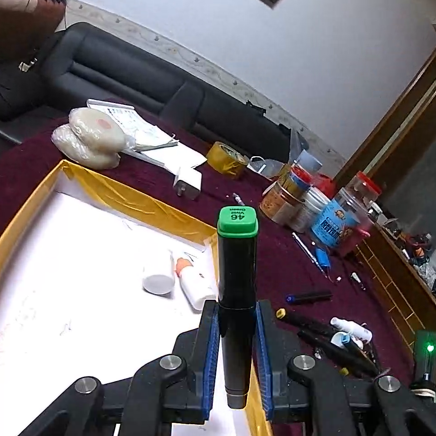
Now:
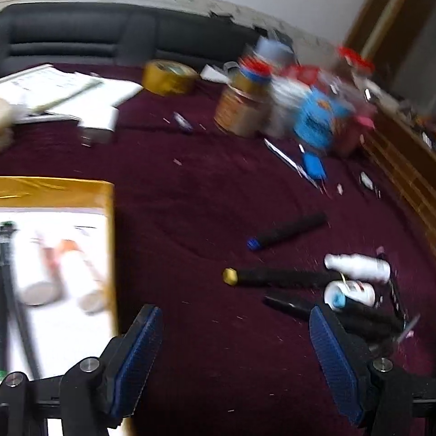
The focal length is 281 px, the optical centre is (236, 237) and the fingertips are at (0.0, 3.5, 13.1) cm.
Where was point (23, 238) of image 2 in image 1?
[147, 244]
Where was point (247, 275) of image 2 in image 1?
[289, 315]
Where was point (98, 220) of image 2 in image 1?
[200, 254]
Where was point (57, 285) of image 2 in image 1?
[172, 286]
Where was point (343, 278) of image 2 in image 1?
[344, 331]
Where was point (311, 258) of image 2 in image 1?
[322, 317]
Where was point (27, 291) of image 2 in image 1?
[157, 282]
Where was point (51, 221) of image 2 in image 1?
[164, 241]
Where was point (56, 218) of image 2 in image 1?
[167, 240]
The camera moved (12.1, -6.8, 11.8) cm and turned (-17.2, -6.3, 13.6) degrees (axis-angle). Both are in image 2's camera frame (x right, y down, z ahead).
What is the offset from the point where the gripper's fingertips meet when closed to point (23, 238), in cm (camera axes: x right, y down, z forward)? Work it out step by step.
Match in image 1: (147, 244)
Lens distortion: too large to triangulate
Depth by eye ≈ 19.7 cm
Right of the camera ≈ -18.9 cm
Down from the camera ≈ 0.1 cm
From the fingertips = (right, down, depth) - fingertips = (-18.9, 0.1, 19.7) - (0.0, 3.5, 13.1) = (-18.9, -3.4, 6.6) cm
Between the fingers? no
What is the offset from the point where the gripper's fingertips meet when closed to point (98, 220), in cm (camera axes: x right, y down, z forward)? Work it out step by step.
Match in image 1: (200, 254)
Lens distortion: too large to triangulate
Depth by eye ≈ 25.0 cm
Right of the camera ≈ -13.4 cm
Down from the camera ≈ -1.6 cm
From the fingertips = (right, down, depth) - fingertips = (-13.4, -1.6, 25.0) - (0.0, 3.5, 13.1) = (-13.4, -5.1, 11.9) cm
Between the fingers? no
